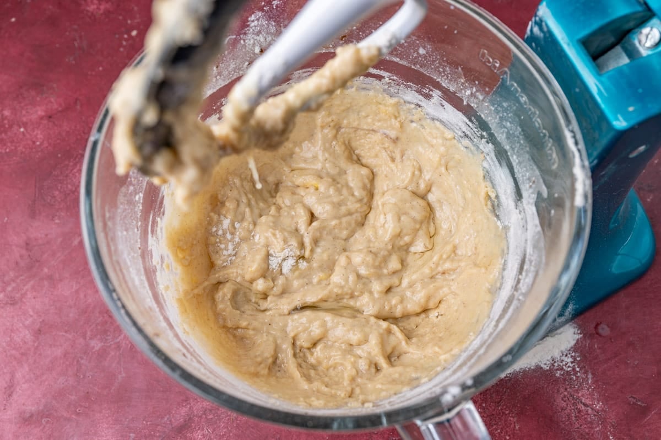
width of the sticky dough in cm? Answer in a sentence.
It measures about 17 centimeters.
